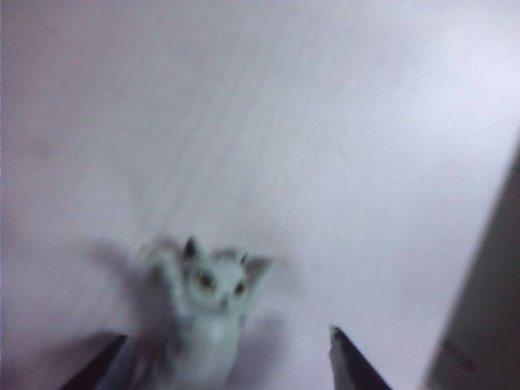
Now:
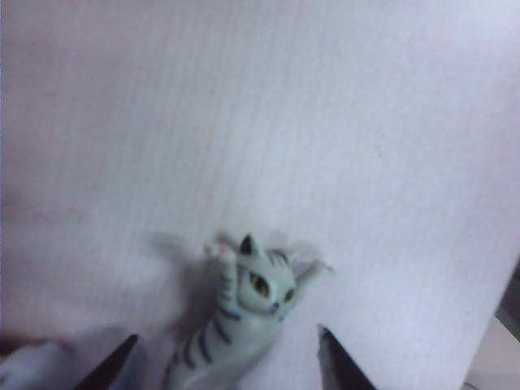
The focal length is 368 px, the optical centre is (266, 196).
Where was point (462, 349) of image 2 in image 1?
[405, 371]
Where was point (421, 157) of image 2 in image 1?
[378, 158]
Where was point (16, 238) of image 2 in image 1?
out of view
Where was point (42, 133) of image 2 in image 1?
[35, 61]
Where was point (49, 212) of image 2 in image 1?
[18, 138]
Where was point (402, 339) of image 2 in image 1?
hidden
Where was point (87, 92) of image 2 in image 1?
[88, 34]
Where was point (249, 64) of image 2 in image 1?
[239, 43]
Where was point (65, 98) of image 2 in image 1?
[67, 35]
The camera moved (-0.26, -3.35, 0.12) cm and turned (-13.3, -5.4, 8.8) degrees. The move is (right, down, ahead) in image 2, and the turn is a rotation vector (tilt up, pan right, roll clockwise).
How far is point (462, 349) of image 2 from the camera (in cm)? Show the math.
Match in image 1: (405, 371)
Lens distortion: small
Without the rotation = (405, 371) rotated by (13.3, 5.4, -8.8) degrees = (453, 256)
Disparity in y = 256 - 349 = -93 px
Pixels from centre = 256 - 196 = 60 px
Depth = (focal length * move down - pixels from centre * move ahead) / disparity = (368 * (-3.35) - 60 * 0.12) / (-93) = (-1232.8 - 7.2) / (-93) = -1240 / (-93) = 13.3 cm
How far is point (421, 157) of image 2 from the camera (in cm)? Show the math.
Match in image 1: (378, 158)
Lens distortion: small
Without the rotation = (378, 158) rotated by (13.3, 5.4, -8.8) degrees = (410, 44)
Disparity in y = 44 - 157 = -113 px
Pixels from centre = 44 - 196 = -152 px
Depth = (focal length * move down - pixels from centre * move ahead) / disparity = (368 * (-3.35) - (-152) * 0.12) / (-113) = (-1232.8 - (-18.24)) / (-113) = -1214.56 / (-113) = 10.7 cm
